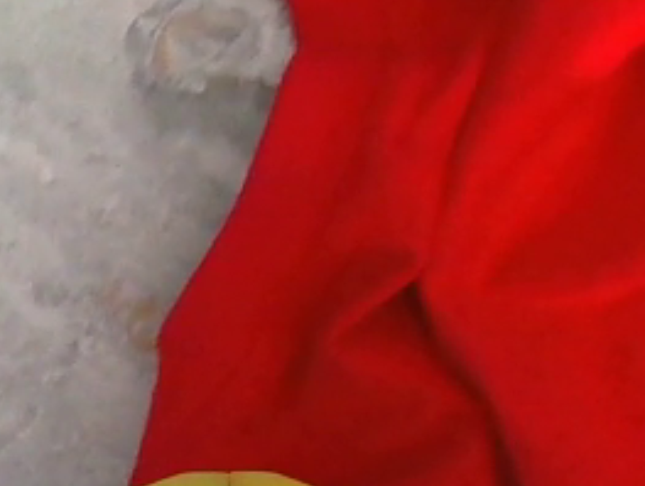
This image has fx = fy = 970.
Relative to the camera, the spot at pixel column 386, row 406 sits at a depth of 19.7 cm.
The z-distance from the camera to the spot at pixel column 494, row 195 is 19.2 cm.
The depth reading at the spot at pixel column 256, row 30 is 20.8 cm.
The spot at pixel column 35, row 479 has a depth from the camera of 21.4 cm.
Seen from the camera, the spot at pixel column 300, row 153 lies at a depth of 19.4 cm.
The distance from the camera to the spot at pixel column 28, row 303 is 20.8 cm.
